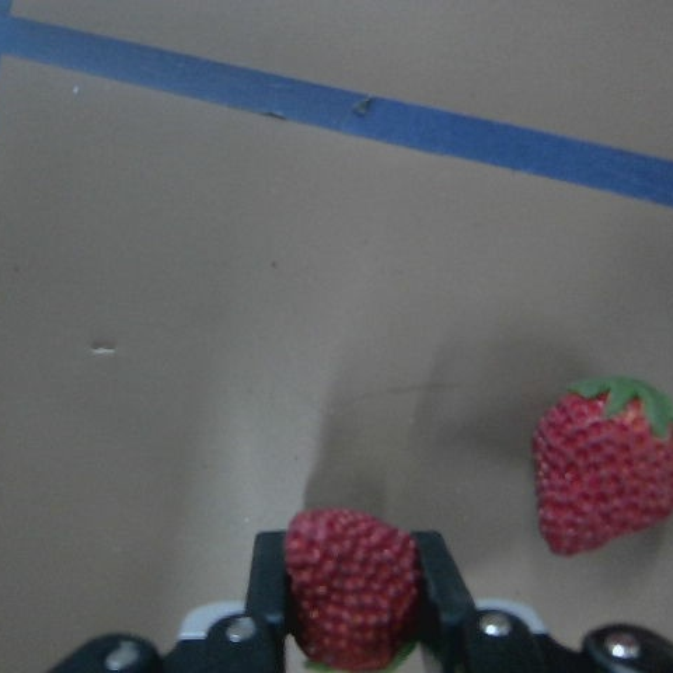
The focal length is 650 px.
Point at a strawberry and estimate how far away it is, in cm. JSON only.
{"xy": [613, 445], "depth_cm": 12.8}
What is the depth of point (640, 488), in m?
0.13
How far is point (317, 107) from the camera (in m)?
0.16
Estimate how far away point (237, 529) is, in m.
0.17
